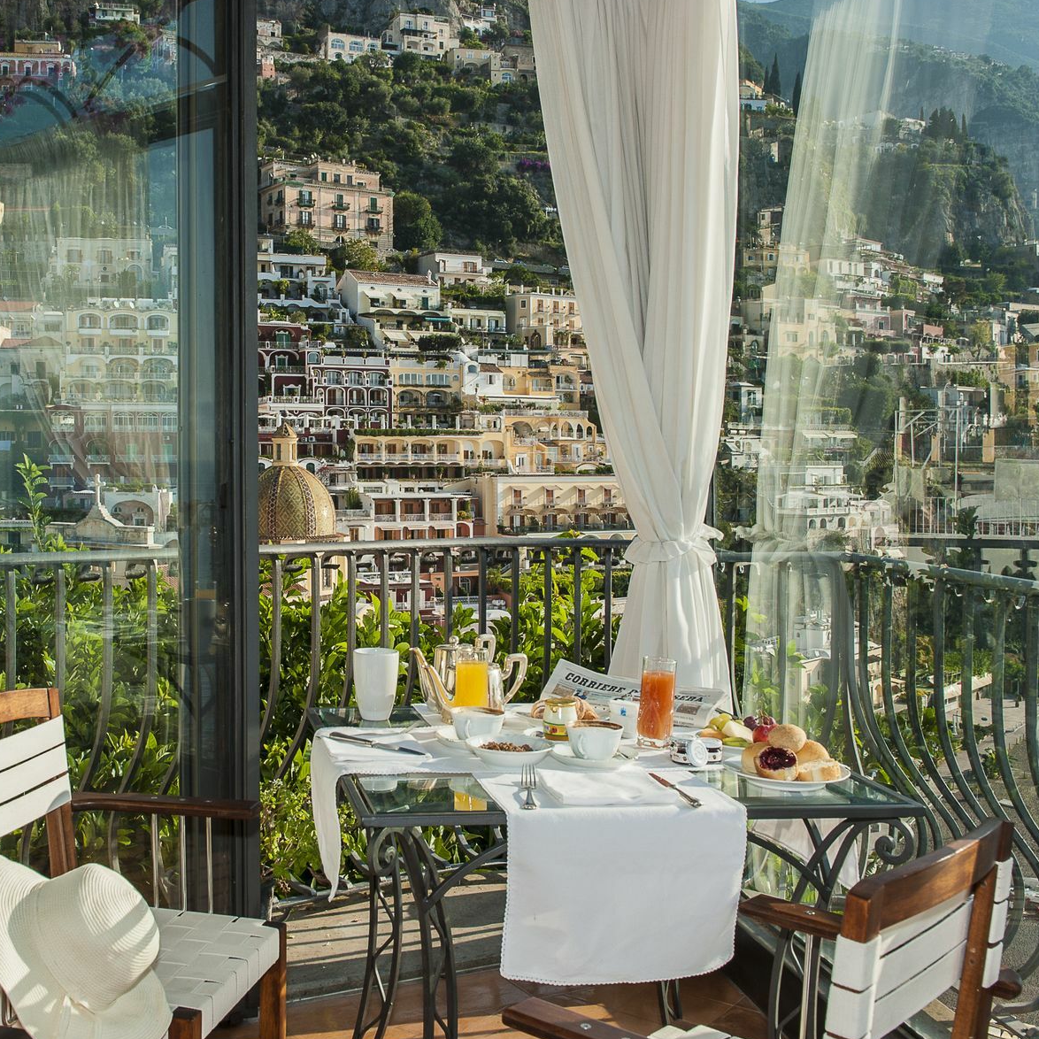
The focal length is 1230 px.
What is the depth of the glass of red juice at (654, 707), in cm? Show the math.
Edge pixels: (660, 657), (653, 747)
Actual span ≈ 16.7 cm
Apparent span = √((660 - 653)² + (747 - 657)²) = 90 px
Depth = focal length · actual span / apparent span = 1230 · 16.7 / 90 = 228.2 cm
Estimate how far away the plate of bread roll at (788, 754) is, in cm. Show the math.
Edge pixels: (741, 770), (848, 767)
Actual span ≈ 18.1 cm
Apparent span = √((848 - 741)² + (770 - 767)²) = 107 px
Depth = focal length · actual span / apparent span = 1230 · 18.1 / 107 = 208.1 cm
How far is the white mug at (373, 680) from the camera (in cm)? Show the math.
Edge pixels: (376, 647), (376, 721)
Actual span ≈ 14.7 cm
Apparent span = 721 - 647 = 74 px
Depth = focal length · actual span / apparent span = 1230 · 14.7 / 74 = 244.3 cm
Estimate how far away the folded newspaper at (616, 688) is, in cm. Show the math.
Edge pixels: (546, 682), (714, 713)
Actual span ≈ 35.5 cm
Apparent span = √((714 - 546)² + (713 - 682)²) = 171 px
Depth = focal length · actual span / apparent span = 1230 · 35.5 / 171 = 255.4 cm
